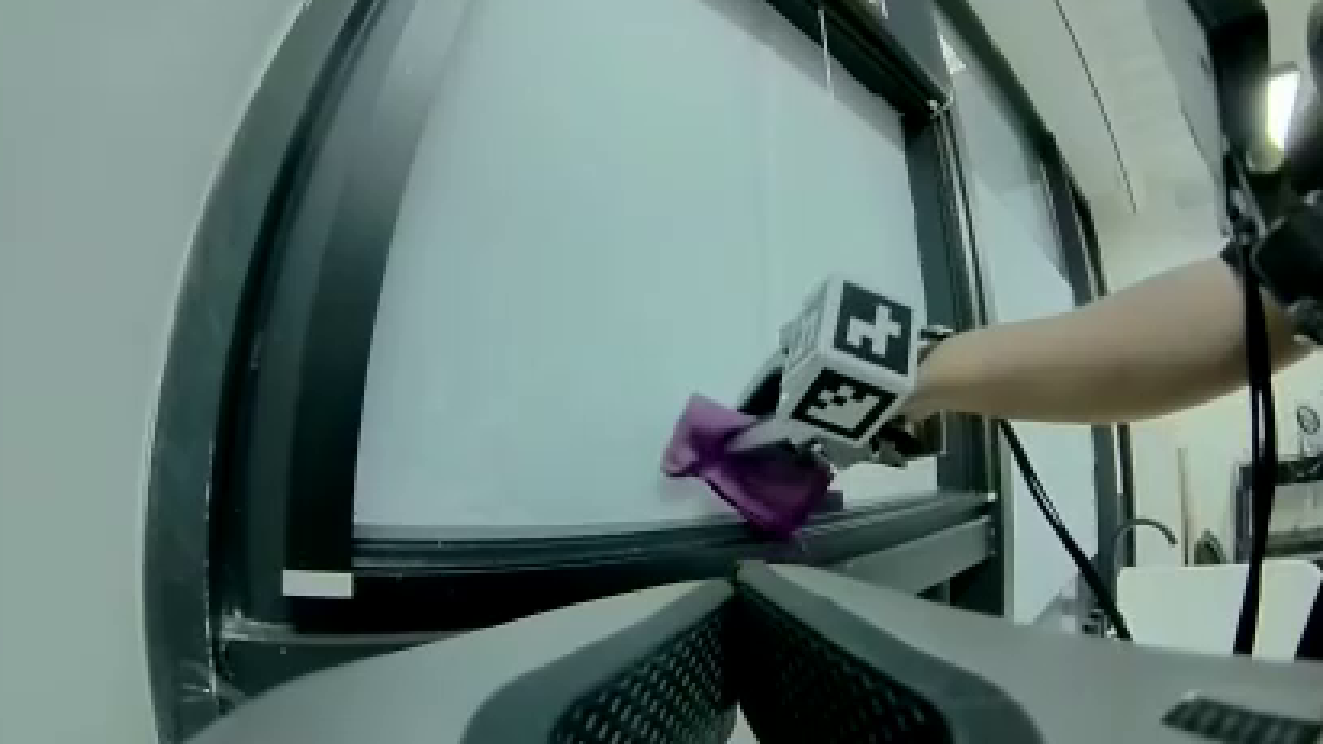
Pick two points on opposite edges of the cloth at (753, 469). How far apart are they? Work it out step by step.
True span ≈ 13.7 cm
Endpoints: (677, 422), (819, 511)
Span in pixels = √((819 - 677)² + (511 - 422)²) = 168 px
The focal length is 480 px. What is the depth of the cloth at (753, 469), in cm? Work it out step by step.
Distance from the camera = focal length · true span / span in pixels = 480 · 13.7 / 168 = 39.1 cm
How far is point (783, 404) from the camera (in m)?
0.30
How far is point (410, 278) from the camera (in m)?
0.31
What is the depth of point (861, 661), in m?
0.07
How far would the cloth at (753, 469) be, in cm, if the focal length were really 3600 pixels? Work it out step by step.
Distance from the camera = focal length · true span / span in pixels = 3600 · 13.7 / 168 = 293.6 cm
